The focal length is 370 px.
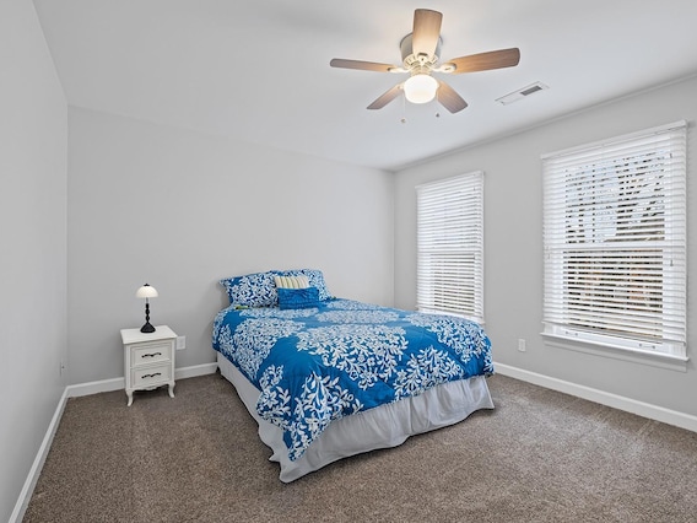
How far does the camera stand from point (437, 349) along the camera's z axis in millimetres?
2678

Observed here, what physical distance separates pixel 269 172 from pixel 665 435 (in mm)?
4340

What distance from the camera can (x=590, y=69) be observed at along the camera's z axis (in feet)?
8.27

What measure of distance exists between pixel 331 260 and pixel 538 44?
327 cm

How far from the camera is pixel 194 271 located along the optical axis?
3929mm

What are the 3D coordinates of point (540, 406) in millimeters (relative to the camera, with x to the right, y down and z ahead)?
(1612, 1221, 3010)

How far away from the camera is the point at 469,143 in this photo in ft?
13.6

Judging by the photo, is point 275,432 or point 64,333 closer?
point 275,432

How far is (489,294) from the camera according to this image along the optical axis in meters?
4.06

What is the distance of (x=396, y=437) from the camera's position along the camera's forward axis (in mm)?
2428

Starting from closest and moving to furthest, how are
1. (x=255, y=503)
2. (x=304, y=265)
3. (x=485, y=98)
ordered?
(x=255, y=503)
(x=485, y=98)
(x=304, y=265)

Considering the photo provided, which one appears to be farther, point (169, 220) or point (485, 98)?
point (169, 220)

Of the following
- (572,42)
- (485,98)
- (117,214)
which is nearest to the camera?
(572,42)

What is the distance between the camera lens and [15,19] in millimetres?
1775

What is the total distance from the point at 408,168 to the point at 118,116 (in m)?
3.44

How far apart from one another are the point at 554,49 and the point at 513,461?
8.56 ft

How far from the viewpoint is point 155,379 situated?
326 cm

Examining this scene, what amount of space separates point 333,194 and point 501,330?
2.67 metres

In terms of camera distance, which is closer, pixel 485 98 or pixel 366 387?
pixel 366 387

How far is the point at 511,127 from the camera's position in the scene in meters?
3.62

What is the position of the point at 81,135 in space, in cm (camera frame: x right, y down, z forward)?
(-239, -113, 341)

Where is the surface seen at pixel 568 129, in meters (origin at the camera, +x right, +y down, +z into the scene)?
(2.05, -1.23, 3.32)

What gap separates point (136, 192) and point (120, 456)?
93.4 inches
